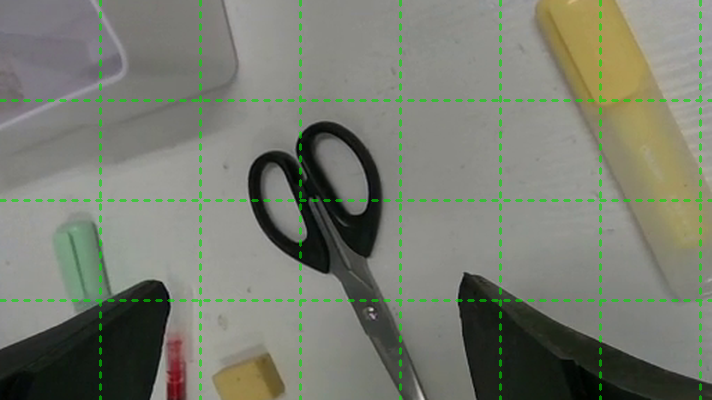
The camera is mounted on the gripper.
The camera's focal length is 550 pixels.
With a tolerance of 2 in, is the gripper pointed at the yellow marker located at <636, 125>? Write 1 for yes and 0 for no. 0
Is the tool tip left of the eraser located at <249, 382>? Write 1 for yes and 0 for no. 0
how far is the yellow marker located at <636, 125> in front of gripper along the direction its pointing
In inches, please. 2.3
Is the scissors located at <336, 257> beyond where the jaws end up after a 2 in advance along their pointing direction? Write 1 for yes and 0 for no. 1
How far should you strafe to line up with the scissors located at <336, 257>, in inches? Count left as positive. -0.3
